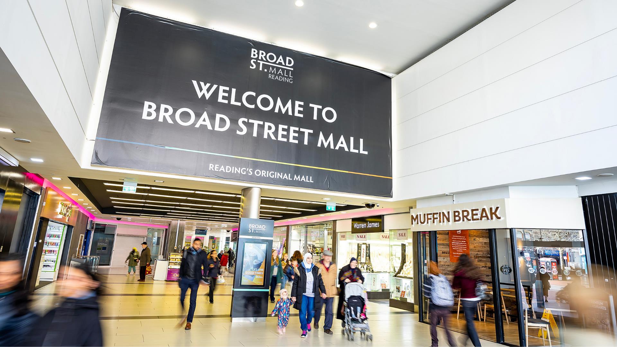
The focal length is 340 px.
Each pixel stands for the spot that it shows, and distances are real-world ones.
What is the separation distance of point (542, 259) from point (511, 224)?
871 millimetres

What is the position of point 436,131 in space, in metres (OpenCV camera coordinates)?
(3.21, -1.06, 8.52)

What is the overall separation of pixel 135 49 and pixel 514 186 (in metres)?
8.56

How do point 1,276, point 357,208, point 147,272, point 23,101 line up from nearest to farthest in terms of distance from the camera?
point 1,276
point 23,101
point 357,208
point 147,272

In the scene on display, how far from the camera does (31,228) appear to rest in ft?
27.7

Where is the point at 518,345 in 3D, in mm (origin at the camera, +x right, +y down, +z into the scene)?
(3977, 3258, 6438)

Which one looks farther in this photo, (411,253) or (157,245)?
(157,245)

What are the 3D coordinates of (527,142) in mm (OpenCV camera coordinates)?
(4192, -593, 6488)

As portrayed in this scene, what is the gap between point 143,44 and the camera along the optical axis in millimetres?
7535

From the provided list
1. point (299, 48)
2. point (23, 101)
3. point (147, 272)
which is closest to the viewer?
point (23, 101)

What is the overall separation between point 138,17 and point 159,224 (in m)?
23.0

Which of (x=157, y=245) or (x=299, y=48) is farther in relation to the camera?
(x=157, y=245)

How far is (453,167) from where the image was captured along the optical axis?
26.0 ft

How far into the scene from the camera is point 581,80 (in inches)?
228

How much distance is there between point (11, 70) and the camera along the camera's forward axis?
284 cm

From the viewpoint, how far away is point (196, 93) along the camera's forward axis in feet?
25.5

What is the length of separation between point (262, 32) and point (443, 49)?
15.5ft

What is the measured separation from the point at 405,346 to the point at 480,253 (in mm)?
3248

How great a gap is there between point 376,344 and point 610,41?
20.7 ft

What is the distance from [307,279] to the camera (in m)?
6.66

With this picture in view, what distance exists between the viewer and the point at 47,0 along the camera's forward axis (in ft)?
10.5

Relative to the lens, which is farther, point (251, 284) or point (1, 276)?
point (251, 284)

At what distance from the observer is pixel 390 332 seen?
7016mm
